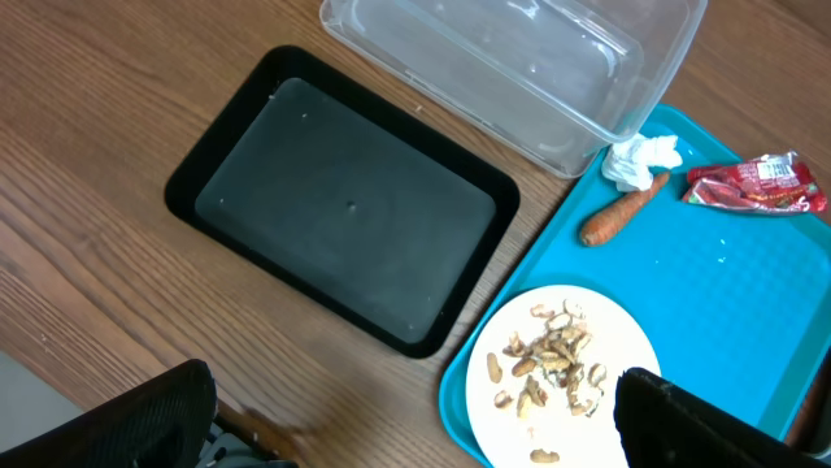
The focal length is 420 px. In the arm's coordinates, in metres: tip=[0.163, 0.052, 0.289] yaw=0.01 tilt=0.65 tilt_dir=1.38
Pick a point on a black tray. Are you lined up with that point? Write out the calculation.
Black tray: pixel (318, 181)
Spot straight below the gripper: (367, 330)
Gap right in the image ≈ -0.050 m
Gap up in the image ≈ 0.138 m
Image right, in the arm's axes = (cos(yaw), sin(yaw)) = (cos(0.01), sin(0.01)) = (1.000, 0.010)
Image up, in the arm's axes = (-sin(yaw), cos(yaw)) = (-0.010, 1.000)
Move = gap right * image right + gap up * image up = -0.050 * (1.000, 0.010) + 0.138 * (-0.010, 1.000) = (-0.051, 0.138) m
Goal = tip + move = (0.163, 0.052) + (-0.051, 0.138) = (0.112, 0.190) m
Length of the move = sqrt((-0.051)^2 + 0.138^2) = 0.147 m
Lined up (within 0.02 m)? 0.147 >= 0.02, so no
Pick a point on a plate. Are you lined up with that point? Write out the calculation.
Plate: pixel (575, 436)
Spot straight below the gripper: (367, 330)
Gap right in the image ≈ 0.191 m
Gap up in the image ≈ -0.094 m
Image right, in the arm's axes = (cos(yaw), sin(yaw)) = (cos(0.01), sin(0.01)) = (1.000, 0.010)
Image up, in the arm's axes = (-sin(yaw), cos(yaw)) = (-0.010, 1.000)
Move = gap right * image right + gap up * image up = 0.191 * (1.000, 0.010) + (-0.094) * (-0.010, 1.000) = (0.192, -0.092) m
Goal = tip + move = (0.163, 0.052) + (0.192, -0.092) = (0.355, -0.040) m
Length of the move = sqrt(0.192^2 + (-0.092)^2) = 0.213 m
Lined up (within 0.02 m)? 0.213 >= 0.02, so no
